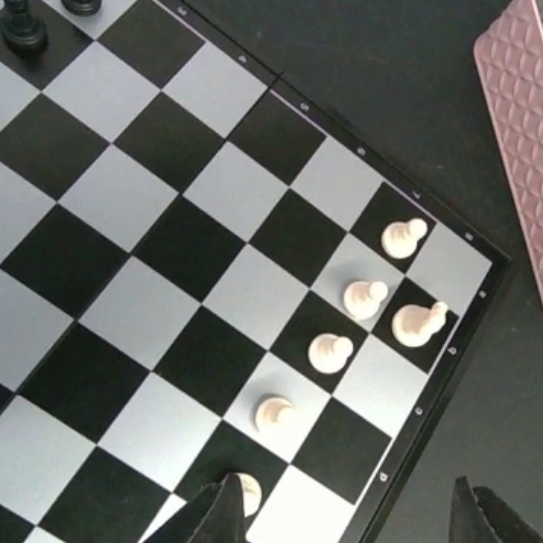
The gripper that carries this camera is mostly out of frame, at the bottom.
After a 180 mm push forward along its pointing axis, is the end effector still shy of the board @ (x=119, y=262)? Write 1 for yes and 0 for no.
0
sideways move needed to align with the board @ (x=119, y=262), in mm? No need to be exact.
88 mm to the left
